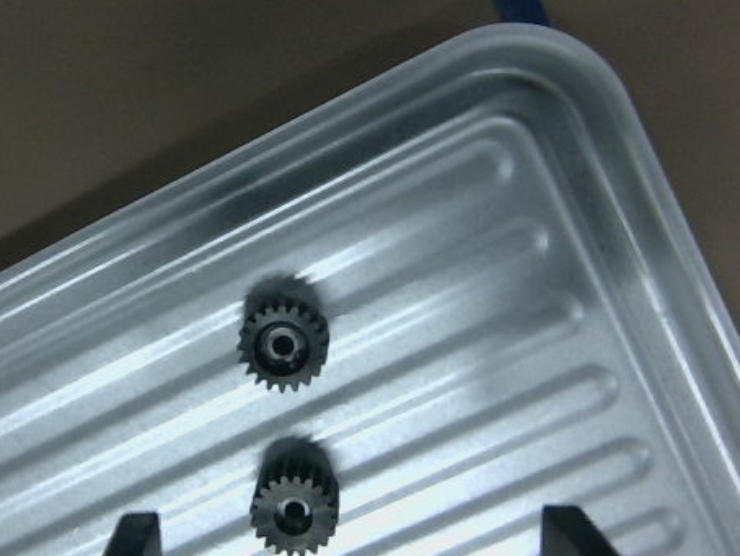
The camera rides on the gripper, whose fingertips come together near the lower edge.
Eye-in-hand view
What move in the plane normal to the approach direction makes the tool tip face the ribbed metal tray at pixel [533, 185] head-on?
5 centimeters right and 7 centimeters up should do it.
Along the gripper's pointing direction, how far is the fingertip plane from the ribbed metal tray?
Something like 3 centimeters.
